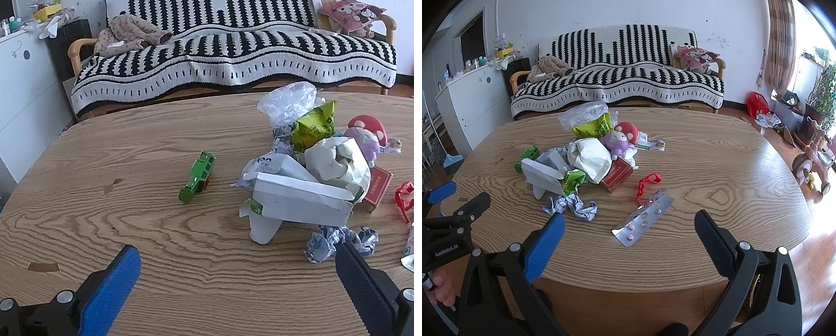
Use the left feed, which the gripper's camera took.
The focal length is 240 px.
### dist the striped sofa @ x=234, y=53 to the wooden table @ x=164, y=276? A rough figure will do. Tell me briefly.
Roughly 95 centimeters.

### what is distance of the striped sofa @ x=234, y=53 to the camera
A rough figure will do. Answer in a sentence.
I'd estimate 95 centimeters.

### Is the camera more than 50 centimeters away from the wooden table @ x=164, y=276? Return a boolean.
false

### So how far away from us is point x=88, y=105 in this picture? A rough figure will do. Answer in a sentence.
It's 109 centimeters away.

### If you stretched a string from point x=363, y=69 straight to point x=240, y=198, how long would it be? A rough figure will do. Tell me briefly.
106 centimeters

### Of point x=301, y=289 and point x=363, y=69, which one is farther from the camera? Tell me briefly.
Point x=363, y=69, I'd say.

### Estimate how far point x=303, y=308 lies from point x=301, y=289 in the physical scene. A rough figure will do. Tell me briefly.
roughly 2 centimeters

